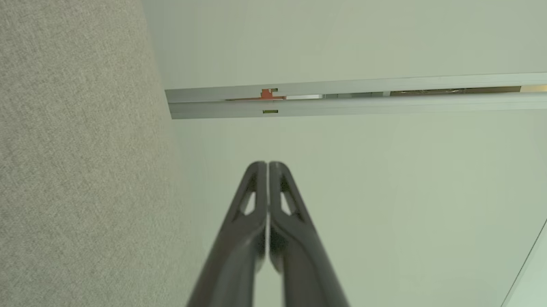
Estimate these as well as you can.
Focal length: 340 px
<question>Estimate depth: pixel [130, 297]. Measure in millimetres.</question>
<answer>291 millimetres</answer>
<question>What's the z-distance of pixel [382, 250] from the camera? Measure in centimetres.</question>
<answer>98.1 centimetres</answer>
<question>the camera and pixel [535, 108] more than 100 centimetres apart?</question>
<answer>no</answer>
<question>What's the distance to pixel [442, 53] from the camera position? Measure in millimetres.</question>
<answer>686 millimetres</answer>
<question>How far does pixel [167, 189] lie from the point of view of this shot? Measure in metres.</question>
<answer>0.391 metres</answer>
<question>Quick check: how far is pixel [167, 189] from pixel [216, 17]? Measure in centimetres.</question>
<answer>40.8 centimetres</answer>
